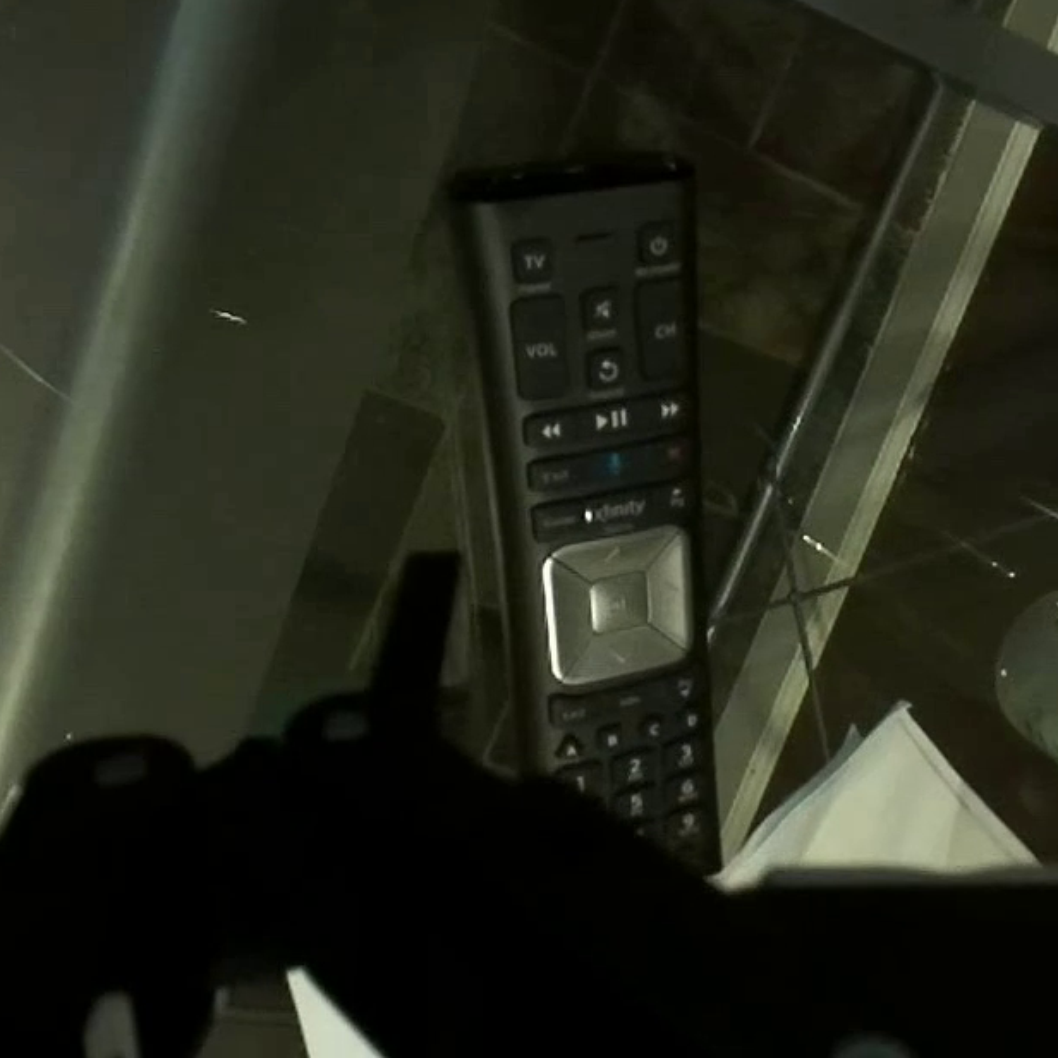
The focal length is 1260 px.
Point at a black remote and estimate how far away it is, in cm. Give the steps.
Position in the image: (576, 231)
Opposite edges: (497, 520), (696, 512)
Size in the image = sqrt((696 - 497)^2 + (520 - 512)^2) = 199 px
Physical size: about 4.3 cm
Distance = focal length * physical size / size in the image = 1260 * 4.3 / 199 = 27.2 cm
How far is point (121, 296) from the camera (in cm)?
25.7
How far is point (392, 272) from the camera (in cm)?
27.2
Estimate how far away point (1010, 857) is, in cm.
37.1
